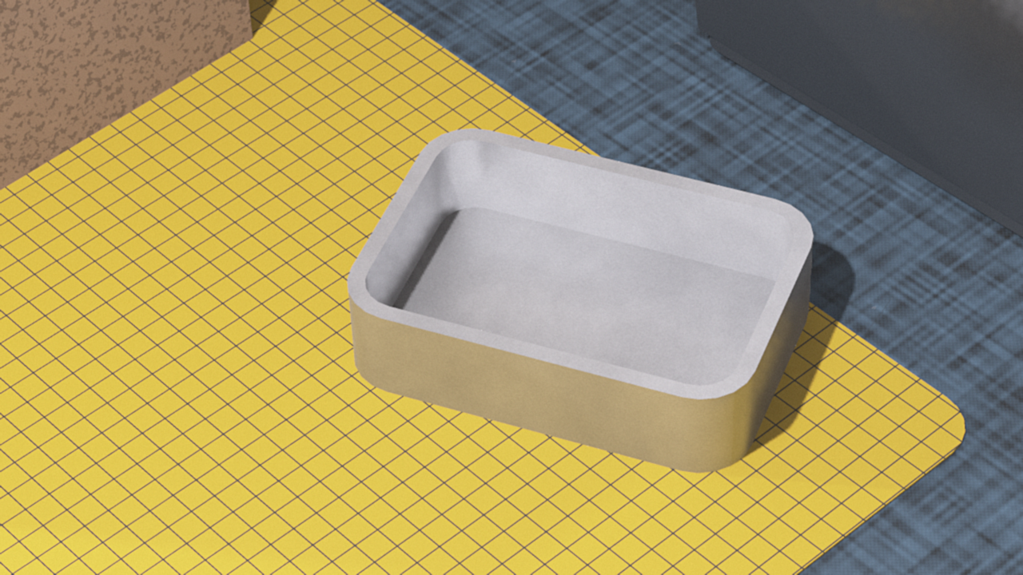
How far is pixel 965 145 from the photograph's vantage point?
1.002 metres

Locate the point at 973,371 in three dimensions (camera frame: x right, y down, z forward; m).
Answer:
(0.149, 0.027, 0.972)

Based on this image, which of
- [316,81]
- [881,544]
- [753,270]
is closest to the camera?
[881,544]

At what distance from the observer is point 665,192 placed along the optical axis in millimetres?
989

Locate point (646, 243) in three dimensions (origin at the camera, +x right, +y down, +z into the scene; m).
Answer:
(0.046, -0.015, 1.009)

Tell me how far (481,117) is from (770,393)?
0.169m

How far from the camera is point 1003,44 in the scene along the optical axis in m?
0.947

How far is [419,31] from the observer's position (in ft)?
3.604

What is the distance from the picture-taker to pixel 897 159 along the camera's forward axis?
1.040 m

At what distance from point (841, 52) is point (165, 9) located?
0.779 ft

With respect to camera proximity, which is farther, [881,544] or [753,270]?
[753,270]

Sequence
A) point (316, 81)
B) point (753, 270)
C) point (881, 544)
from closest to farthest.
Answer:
point (881, 544), point (753, 270), point (316, 81)

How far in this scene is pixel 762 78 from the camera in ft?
3.520

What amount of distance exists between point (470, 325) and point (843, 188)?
14.4 cm

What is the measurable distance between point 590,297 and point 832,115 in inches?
4.84

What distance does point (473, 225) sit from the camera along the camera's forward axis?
102.1 centimetres

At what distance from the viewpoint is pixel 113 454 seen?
0.955 meters

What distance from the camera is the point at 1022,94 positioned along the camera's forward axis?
957 mm

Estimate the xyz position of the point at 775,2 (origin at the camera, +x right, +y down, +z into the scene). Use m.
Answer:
(0.091, -0.098, 1.033)

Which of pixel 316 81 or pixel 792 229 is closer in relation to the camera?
pixel 792 229

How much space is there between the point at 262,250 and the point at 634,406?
15.9cm

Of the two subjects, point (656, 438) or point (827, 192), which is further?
point (827, 192)

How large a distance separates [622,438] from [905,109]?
0.163 m
